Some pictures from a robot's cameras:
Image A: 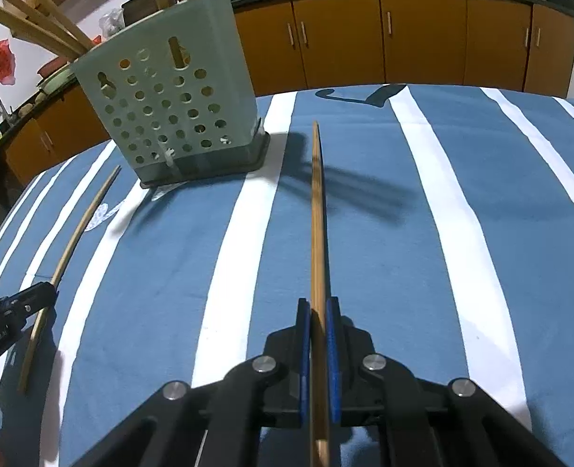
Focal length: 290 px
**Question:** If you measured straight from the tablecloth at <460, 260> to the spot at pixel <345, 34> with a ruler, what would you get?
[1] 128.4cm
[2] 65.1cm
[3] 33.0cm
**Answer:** [1] 128.4cm

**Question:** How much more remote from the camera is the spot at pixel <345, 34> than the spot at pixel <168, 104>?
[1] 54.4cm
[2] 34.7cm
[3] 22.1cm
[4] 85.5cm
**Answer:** [4] 85.5cm

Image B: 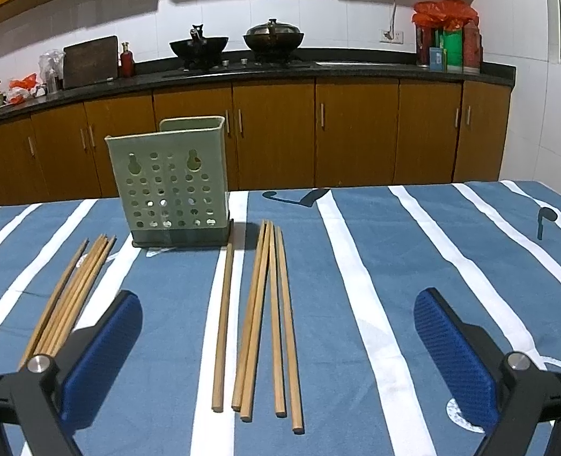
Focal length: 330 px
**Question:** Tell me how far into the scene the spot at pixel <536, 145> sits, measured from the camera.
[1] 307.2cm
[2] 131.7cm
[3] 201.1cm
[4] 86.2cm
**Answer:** [2] 131.7cm

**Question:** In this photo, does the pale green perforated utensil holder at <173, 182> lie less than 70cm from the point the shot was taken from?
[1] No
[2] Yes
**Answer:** [2] Yes

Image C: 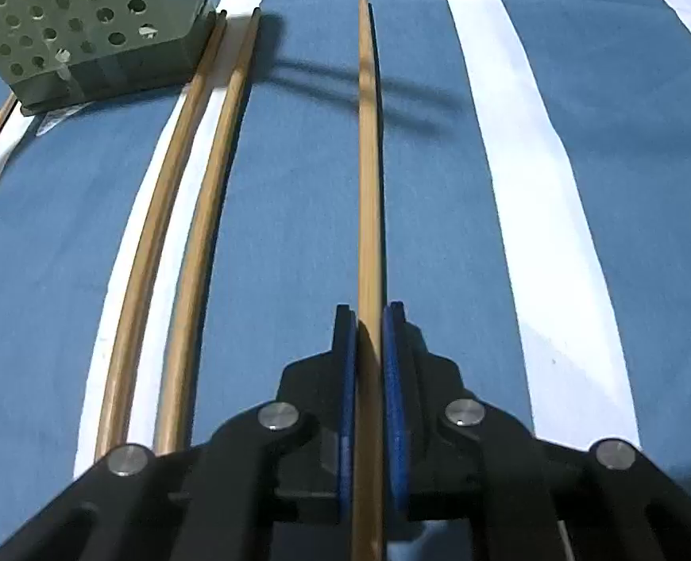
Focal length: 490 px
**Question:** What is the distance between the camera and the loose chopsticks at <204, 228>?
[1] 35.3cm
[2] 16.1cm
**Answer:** [2] 16.1cm

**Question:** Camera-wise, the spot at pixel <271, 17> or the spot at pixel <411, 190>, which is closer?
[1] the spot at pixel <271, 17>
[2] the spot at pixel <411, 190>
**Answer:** [2] the spot at pixel <411, 190>

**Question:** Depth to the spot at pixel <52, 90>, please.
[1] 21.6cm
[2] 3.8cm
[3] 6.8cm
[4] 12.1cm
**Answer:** [1] 21.6cm

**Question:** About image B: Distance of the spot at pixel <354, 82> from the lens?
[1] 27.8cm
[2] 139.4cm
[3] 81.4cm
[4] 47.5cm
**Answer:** [2] 139.4cm

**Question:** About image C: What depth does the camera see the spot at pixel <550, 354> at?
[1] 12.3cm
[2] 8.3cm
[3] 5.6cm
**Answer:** [1] 12.3cm

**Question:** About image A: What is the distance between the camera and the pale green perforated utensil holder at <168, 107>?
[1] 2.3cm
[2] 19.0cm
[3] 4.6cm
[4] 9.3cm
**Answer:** [2] 19.0cm

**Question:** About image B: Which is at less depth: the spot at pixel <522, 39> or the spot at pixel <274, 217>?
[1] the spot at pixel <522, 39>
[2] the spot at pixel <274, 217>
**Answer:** [2] the spot at pixel <274, 217>

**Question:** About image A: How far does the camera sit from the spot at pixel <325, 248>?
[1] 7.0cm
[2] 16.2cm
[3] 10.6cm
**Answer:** [2] 16.2cm

